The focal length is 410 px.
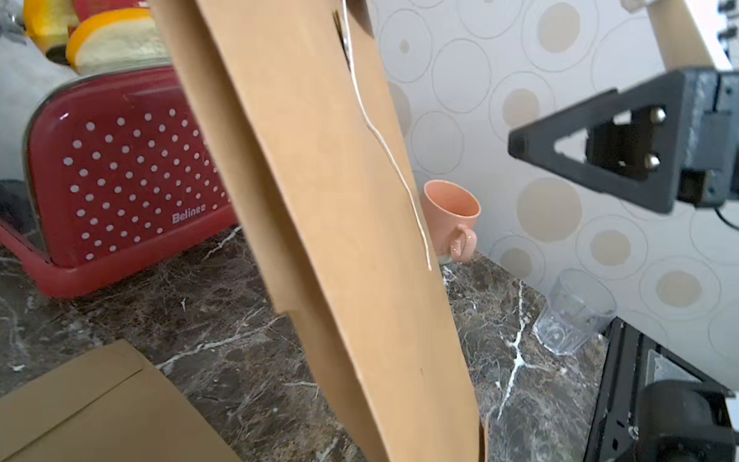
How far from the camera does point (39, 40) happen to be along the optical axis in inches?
15.52

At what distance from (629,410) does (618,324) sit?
17.0cm

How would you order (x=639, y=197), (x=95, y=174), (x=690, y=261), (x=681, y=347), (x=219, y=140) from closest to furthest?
1. (x=219, y=140)
2. (x=639, y=197)
3. (x=95, y=174)
4. (x=690, y=261)
5. (x=681, y=347)

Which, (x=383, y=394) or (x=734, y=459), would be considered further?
(x=734, y=459)

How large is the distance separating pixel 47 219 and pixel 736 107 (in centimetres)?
49.4

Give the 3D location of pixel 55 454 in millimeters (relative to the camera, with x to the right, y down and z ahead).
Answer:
(-234, 159, 321)

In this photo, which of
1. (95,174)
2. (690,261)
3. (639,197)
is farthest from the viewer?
(690,261)

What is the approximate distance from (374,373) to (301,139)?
0.05 metres

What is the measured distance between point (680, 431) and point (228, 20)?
0.41m

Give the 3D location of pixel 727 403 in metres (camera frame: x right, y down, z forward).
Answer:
(0.305, 0.137, 0.311)

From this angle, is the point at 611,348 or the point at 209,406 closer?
the point at 209,406

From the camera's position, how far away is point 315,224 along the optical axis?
8.5 centimetres

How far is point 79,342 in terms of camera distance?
397 millimetres

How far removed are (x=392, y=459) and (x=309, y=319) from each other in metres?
0.03

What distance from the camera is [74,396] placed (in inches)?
13.87

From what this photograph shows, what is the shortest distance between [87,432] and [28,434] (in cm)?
3.8

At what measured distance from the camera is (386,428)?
0.09 m

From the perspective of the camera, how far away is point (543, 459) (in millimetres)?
409

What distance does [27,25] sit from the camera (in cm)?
39.5

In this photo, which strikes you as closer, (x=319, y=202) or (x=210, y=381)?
(x=319, y=202)

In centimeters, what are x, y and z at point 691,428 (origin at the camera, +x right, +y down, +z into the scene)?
(26.4, 15.1, 30.0)

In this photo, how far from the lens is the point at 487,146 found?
690 millimetres

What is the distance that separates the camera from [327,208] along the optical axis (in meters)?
0.09
